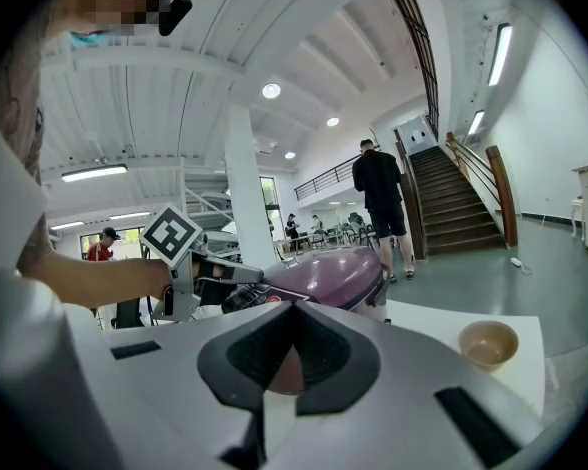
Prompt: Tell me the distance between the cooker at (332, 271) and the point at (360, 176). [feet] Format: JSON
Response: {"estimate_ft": 5.5}

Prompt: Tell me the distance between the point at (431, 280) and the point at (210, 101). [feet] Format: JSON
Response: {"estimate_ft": 11.0}

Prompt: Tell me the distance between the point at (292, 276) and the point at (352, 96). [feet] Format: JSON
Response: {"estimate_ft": 26.3}

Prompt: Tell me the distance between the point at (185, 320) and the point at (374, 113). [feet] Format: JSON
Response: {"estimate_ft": 26.0}

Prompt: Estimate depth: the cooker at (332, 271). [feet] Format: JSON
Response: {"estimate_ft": 0.8}

